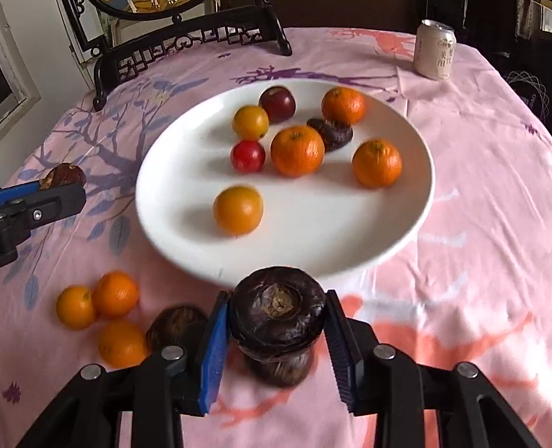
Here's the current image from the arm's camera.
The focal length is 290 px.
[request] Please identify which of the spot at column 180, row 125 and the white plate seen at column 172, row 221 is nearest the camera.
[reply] the white plate seen at column 172, row 221
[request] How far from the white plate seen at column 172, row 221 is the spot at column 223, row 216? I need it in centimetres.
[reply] approx. 5.5 cm
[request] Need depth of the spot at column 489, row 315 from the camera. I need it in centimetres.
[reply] approx. 15.4 cm
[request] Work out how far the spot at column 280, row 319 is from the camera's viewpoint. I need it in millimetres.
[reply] approx. 105 mm
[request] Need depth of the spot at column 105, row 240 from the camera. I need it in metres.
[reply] approx. 0.241 m
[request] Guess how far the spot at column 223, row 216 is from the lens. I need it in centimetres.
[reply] approx. 19.7 cm
